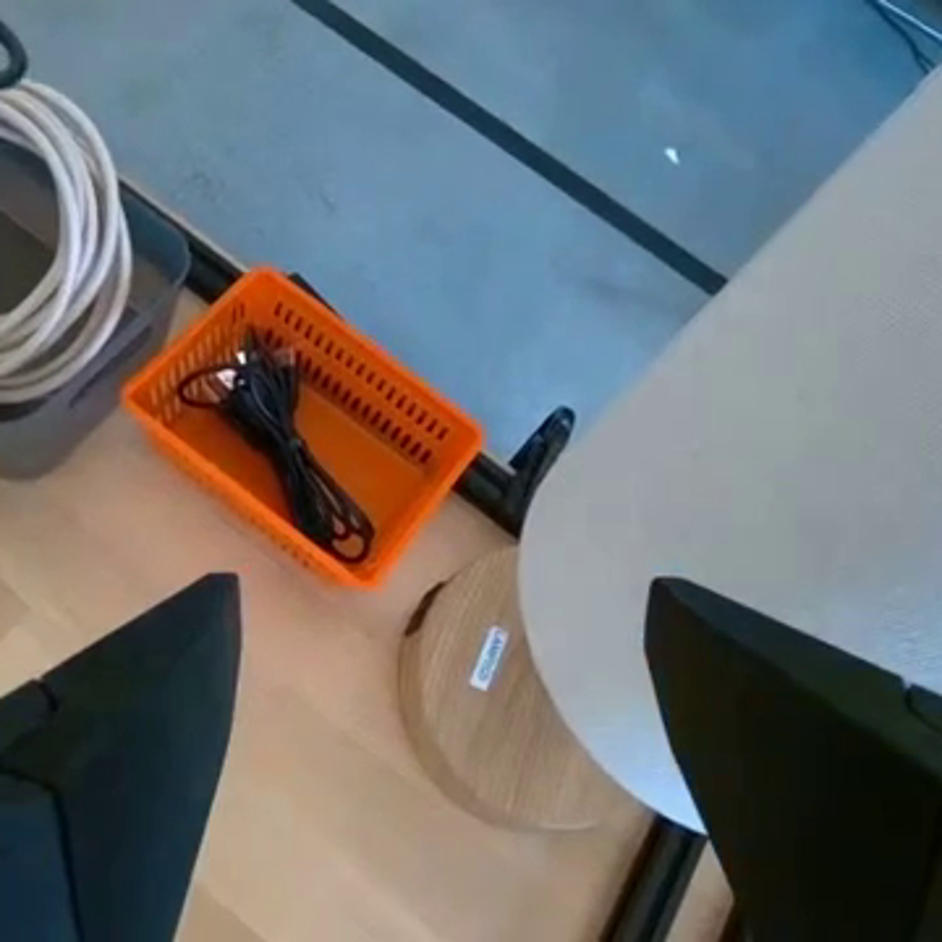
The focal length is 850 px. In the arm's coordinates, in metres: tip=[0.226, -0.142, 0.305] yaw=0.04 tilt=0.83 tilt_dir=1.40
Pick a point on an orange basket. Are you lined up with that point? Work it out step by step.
Orange basket: at (391, 435)
Spot straight below the gripper: (241, 802)
Error right in the image ≈ 0.070 m
Error up in the image ≈ 0.192 m
Image right, in the arm's axes = (cos(yaw), sin(yaw)) = (cos(0.04), sin(0.04)) = (0.999, 0.040)
Image up, in the arm's axes = (-sin(yaw), cos(yaw)) = (-0.040, 0.999)
Move = error right × image right + error up × image up = 0.070 × (0.999, 0.040) + 0.192 × (-0.040, 0.999) = (0.062, 0.195) m
Goal = tip + move = (0.226, -0.142) + (0.062, 0.195) = (0.288, 0.053) m
Length of the move = √(0.062² + 0.195²) = 0.205 m
Lined up (within 0.02 m)? 0.205 ≥ 0.02, so no
